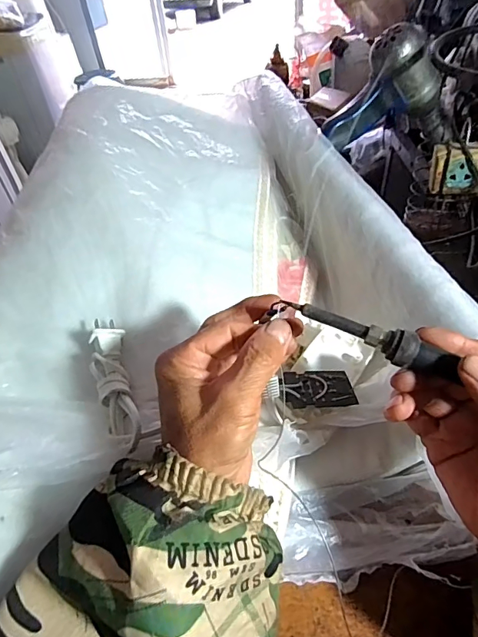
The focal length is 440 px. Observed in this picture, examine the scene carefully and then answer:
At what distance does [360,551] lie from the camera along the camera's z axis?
1.085ft

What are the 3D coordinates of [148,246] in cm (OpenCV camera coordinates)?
(-8.5, -6.8, 42.7)

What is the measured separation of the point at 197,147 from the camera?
0.538 metres

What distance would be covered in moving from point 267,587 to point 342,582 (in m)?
0.106

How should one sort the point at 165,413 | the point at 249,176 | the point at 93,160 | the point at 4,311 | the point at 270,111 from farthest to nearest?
the point at 270,111 → the point at 249,176 → the point at 93,160 → the point at 4,311 → the point at 165,413

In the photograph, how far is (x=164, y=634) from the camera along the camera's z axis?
0.685 ft

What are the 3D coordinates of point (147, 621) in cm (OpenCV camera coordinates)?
(-4.5, 14.7, 20.9)

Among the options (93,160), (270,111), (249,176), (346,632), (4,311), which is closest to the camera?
(346,632)

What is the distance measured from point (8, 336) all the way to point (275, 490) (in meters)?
0.251

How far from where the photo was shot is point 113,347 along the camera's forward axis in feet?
1.144

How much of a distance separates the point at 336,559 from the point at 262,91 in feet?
1.939

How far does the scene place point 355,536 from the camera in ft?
1.109

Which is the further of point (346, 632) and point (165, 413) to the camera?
point (346, 632)

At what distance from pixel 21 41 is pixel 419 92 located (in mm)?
1952

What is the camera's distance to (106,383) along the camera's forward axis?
0.330 meters

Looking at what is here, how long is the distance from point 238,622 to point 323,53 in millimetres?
2697

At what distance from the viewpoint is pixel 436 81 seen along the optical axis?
1.687ft

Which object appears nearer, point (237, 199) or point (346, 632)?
point (346, 632)

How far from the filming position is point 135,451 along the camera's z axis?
0.970ft

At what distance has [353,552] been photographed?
0.331 metres

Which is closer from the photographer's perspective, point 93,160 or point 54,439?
point 54,439

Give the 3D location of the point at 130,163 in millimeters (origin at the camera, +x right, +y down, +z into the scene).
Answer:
(-117, -167, 494)

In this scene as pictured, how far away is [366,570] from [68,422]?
24.9 cm
